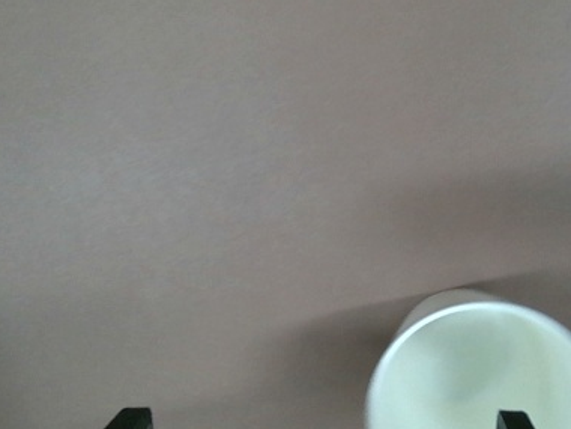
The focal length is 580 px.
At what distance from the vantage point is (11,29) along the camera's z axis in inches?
11.39

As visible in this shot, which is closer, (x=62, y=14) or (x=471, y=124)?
(x=471, y=124)

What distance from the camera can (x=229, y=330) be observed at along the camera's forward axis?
28.0 centimetres

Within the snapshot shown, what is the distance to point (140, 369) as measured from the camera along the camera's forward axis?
28.8 centimetres

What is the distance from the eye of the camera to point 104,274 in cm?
28.8

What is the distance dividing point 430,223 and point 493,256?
3.3 cm

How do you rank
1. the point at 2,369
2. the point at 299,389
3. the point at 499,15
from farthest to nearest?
the point at 2,369 → the point at 299,389 → the point at 499,15

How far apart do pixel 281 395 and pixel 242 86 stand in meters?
0.15

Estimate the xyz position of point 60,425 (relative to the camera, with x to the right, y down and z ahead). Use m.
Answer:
(-0.108, 0.102, 0.295)

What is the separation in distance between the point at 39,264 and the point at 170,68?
0.367 feet

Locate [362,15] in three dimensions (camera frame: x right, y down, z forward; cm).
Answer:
(3.6, -9.0, 26.4)

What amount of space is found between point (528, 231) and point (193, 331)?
16.4 cm

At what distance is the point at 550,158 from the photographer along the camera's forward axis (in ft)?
0.83

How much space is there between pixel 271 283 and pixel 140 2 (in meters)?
0.14

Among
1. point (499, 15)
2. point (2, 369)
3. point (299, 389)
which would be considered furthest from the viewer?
point (2, 369)

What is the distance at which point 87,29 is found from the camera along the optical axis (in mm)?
284

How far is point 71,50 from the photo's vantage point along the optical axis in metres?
0.28

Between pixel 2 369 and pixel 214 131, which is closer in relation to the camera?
pixel 214 131

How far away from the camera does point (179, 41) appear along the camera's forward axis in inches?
10.91

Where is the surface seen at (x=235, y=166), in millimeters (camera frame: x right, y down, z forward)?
(-22, -22, 276)

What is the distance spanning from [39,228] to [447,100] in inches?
7.89

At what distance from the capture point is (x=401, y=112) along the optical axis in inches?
10.34
